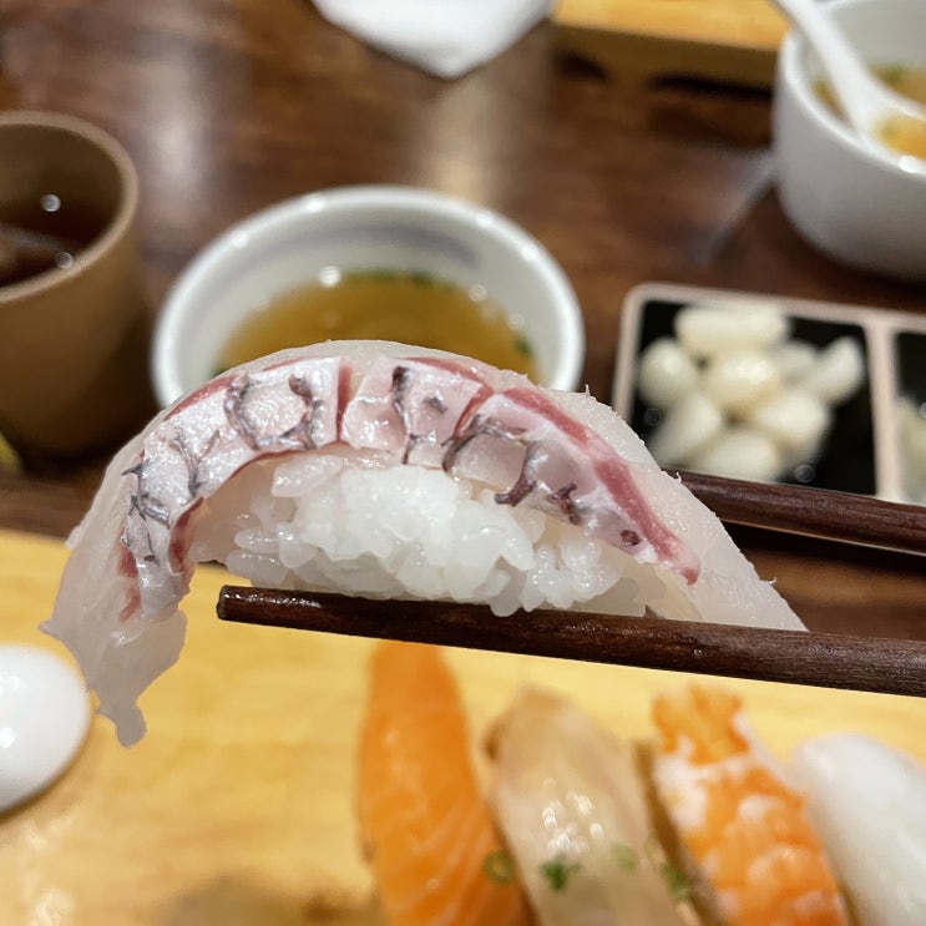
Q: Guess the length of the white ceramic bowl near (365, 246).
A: 9.7 centimeters
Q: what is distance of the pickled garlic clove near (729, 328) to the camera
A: 35.4 centimeters
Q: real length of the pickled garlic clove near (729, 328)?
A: 3.0 centimeters
